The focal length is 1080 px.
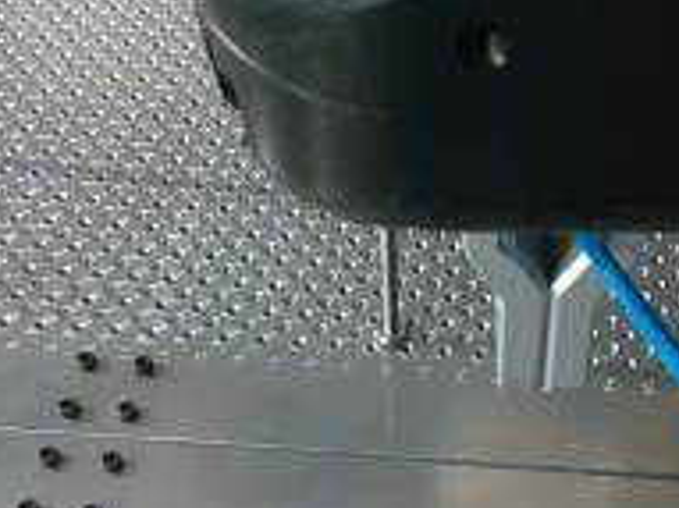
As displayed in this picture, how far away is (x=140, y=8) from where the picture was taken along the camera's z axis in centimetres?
82.3

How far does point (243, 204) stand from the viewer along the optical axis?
0.67 metres

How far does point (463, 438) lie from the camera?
542mm

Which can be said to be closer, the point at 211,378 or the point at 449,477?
the point at 449,477

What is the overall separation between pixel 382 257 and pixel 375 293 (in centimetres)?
4.4

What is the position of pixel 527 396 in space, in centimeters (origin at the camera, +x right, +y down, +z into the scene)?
(9.9, 7.5, 55.8)

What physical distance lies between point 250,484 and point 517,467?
0.13m

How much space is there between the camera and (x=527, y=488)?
0.52m

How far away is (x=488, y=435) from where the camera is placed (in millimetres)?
542

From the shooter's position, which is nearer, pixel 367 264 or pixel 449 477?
pixel 449 477

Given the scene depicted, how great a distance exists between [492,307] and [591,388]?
0.250ft

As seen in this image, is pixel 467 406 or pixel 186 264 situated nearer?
pixel 467 406

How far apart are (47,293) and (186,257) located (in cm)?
7.8

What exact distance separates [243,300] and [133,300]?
2.40 inches

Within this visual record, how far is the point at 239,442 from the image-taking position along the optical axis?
0.55 meters

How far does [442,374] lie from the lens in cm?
57.2

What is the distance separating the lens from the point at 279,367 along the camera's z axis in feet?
1.91

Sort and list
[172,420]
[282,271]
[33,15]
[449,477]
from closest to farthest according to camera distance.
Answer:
1. [449,477]
2. [172,420]
3. [282,271]
4. [33,15]

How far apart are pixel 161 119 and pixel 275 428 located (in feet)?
0.87

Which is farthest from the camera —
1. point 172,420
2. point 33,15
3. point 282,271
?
point 33,15

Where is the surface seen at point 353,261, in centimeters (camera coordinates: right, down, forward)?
(0.8, 0.4, 63.3)

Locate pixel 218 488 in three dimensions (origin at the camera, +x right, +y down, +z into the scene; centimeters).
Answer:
(-5.8, 11.4, 53.0)

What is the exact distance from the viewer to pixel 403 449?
0.54 m
